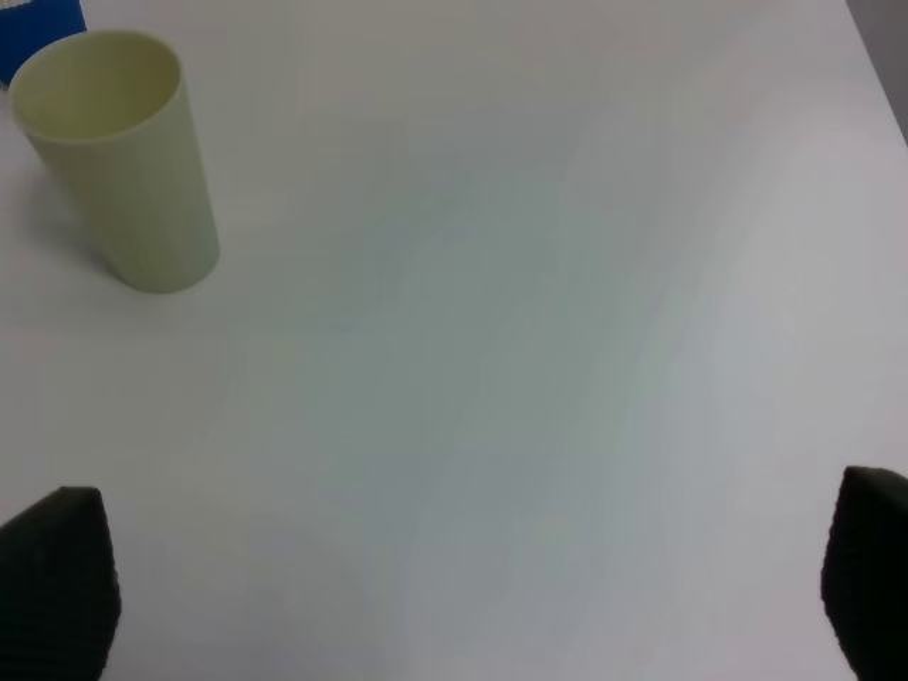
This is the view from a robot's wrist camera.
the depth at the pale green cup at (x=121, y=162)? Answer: About 36.4cm
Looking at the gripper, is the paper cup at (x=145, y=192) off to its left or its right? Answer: Left
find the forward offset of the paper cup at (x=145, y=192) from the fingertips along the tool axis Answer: About 28.9cm
